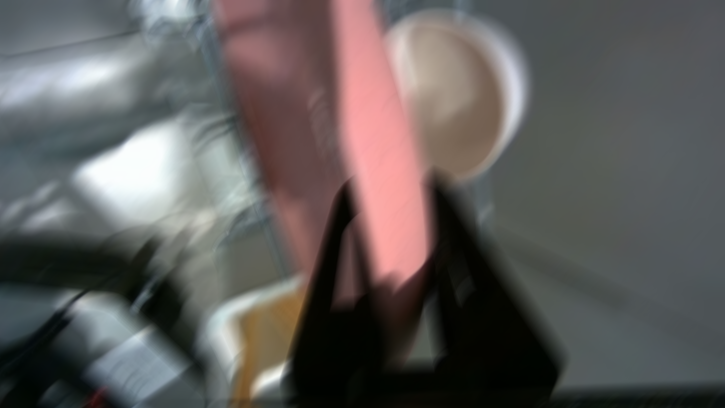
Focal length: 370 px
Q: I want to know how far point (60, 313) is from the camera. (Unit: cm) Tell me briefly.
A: Depth: 52.4 cm.
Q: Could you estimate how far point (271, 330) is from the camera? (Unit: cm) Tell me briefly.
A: About 31.1 cm from the camera.
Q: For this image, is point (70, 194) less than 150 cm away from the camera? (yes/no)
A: yes
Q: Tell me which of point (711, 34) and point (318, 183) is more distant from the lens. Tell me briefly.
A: Looks like point (711, 34).
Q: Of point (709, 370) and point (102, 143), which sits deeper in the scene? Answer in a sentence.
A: That would be point (102, 143).
